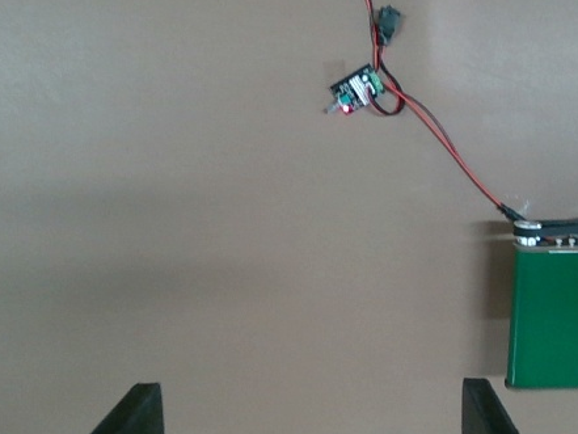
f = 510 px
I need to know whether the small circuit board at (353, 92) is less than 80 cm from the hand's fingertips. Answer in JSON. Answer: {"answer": true}
